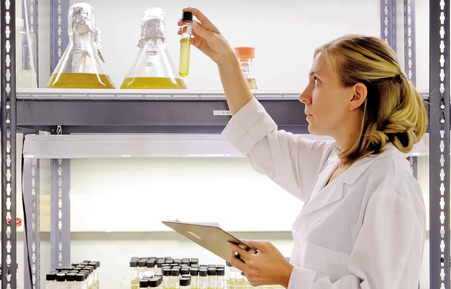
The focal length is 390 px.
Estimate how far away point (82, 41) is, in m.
1.278
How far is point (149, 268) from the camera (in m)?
1.296
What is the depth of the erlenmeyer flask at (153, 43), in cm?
128.7
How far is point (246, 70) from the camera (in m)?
1.327
